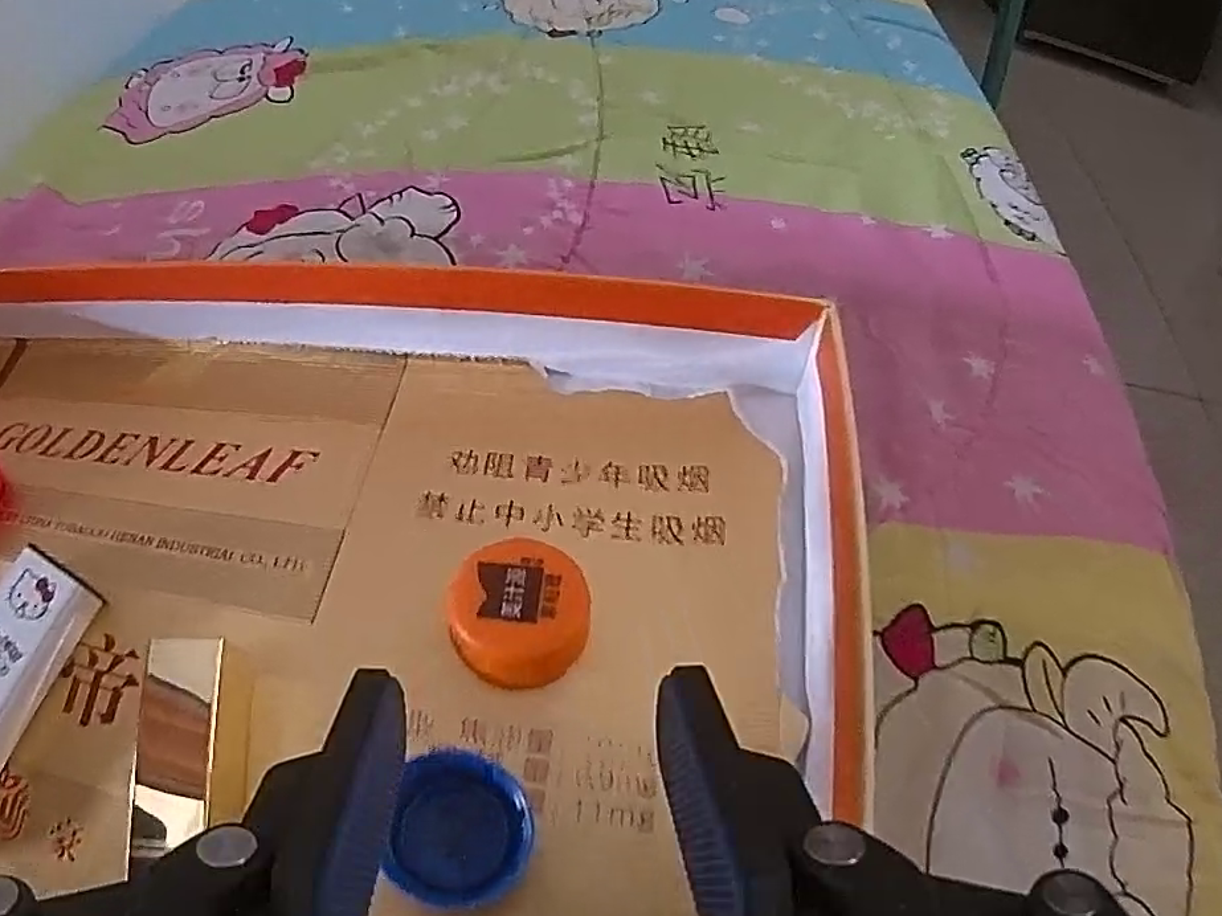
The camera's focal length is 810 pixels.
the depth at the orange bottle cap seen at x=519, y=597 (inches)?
6.5 in
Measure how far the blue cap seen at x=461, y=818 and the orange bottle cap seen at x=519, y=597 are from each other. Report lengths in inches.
1.8 in
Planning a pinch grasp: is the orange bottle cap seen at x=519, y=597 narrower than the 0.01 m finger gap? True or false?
false
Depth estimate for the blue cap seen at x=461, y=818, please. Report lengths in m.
0.143 m
